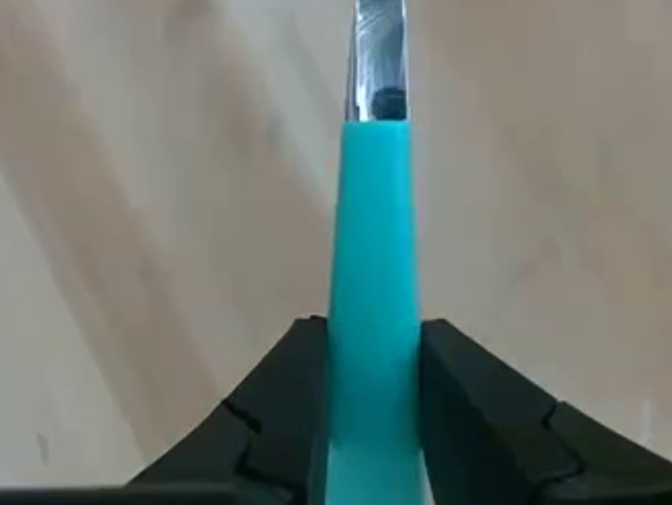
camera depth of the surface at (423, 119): 15.0 cm
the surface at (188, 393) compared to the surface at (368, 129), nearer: the surface at (368, 129)
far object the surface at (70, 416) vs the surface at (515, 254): the surface at (70, 416)
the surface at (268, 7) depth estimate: 15.9 cm
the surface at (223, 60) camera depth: 16.2 cm
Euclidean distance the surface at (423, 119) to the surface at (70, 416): 11.9 cm
